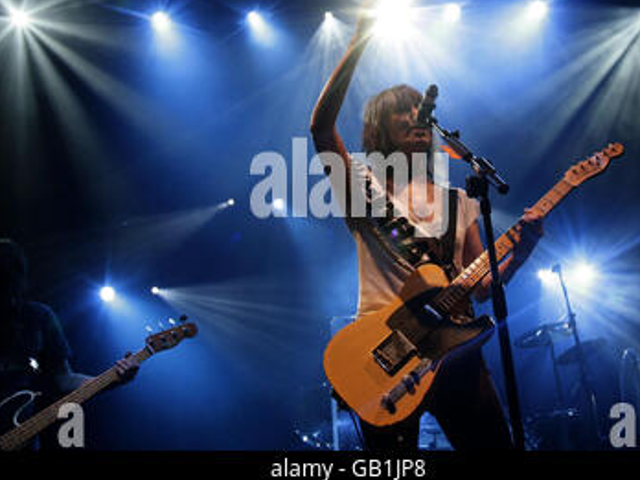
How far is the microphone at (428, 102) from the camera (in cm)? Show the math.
Edges: (431, 84), (424, 125)
Real size across the line of sight ~ 20.2 cm
Size in the image = sqrt((431 - 424)**2 + (125 - 84)**2) = 42 px
Focal length ~ 450 px
Distance = focal length * real size / size in the image = 450 * 20.2 / 42 = 216.4 cm
